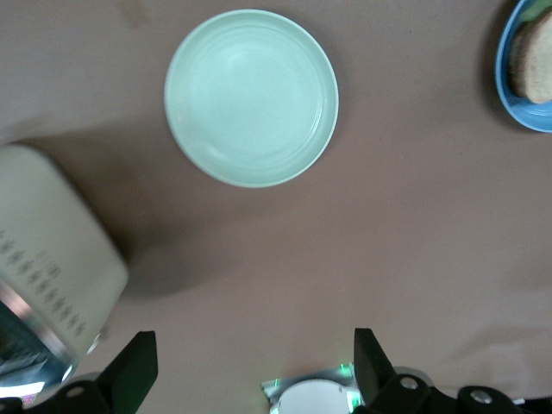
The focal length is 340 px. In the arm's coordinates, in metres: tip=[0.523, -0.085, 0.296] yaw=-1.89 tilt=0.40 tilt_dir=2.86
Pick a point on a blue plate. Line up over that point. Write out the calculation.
Blue plate: pixel (533, 116)
Spot straight below the gripper: (266, 149)
Offset right in the picture: about 0.332 m
Offset up in the picture: about 0.038 m
Picture right, in the arm's axes = (cos(yaw), sin(yaw)) = (cos(-1.89), sin(-1.89)) = (-0.314, -0.949)
Picture up, in the arm's axes = (-sin(yaw), cos(yaw)) = (0.949, -0.314)
Move = offset right * picture right + offset up * picture up = 0.332 * (-0.314, -0.949) + 0.038 * (0.949, -0.314) = (-0.068, -0.327) m
Target = tip + move = (0.523, -0.085) + (-0.068, -0.327) = (0.455, -0.412) m
Length of the move = sqrt((-0.068)^2 + (-0.327)^2) = 0.334 m
Lined up to begin with (within 0.02 m)? 0.334 >= 0.02, so no
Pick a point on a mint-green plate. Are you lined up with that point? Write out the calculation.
Mint-green plate: pixel (252, 99)
Spot straight below the gripper: (266, 149)
Offset right in the picture: about -0.015 m
Offset up in the picture: about 0.062 m
Picture right, in the arm's axes = (cos(yaw), sin(yaw)) = (cos(-1.89), sin(-1.89)) = (-0.314, -0.949)
Picture up, in the arm's axes = (-sin(yaw), cos(yaw)) = (0.949, -0.314)
Move = offset right * picture right + offset up * picture up = -0.015 * (-0.314, -0.949) + 0.062 * (0.949, -0.314) = (0.064, -0.005) m
Target = tip + move = (0.523, -0.085) + (0.064, -0.005) = (0.587, -0.090) m
Length of the move = sqrt(0.064^2 + (-0.005)^2) = 0.064 m
Lined up (within 0.02 m)? 0.064 >= 0.02, so no
